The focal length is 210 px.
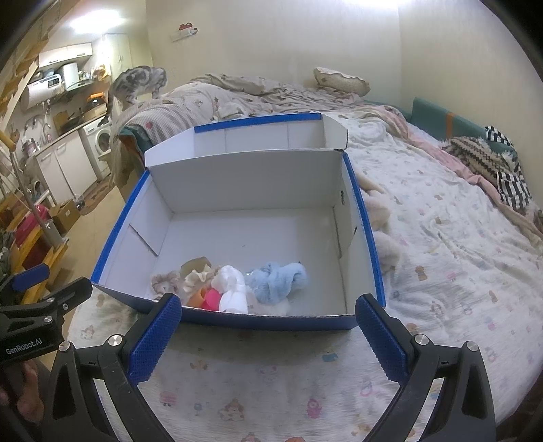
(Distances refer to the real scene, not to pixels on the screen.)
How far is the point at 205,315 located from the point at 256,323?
0.05m

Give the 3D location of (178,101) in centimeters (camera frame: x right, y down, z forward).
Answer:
(-39.4, -51.8, 72.8)

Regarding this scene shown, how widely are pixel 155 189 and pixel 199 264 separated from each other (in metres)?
0.17

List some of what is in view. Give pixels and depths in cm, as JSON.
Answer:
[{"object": "blue-edged white cardboard box", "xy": [359, 217], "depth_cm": 22.1}]

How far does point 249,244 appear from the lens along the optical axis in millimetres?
344

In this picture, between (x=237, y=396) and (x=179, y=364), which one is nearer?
(x=237, y=396)

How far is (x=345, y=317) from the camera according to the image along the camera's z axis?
157 millimetres

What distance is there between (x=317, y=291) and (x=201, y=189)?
0.26 m

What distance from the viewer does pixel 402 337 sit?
0.191 feet

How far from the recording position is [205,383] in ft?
0.62

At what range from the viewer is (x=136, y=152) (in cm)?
53.2

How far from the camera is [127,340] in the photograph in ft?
0.19

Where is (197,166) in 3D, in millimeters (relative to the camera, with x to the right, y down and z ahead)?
(-120, -90, 323)

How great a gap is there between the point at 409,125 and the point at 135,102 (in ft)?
5.33

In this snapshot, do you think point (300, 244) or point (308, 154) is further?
point (300, 244)

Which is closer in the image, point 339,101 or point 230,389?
point 230,389

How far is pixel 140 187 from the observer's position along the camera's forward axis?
30.2 cm

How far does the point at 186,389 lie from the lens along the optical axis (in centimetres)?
18.0
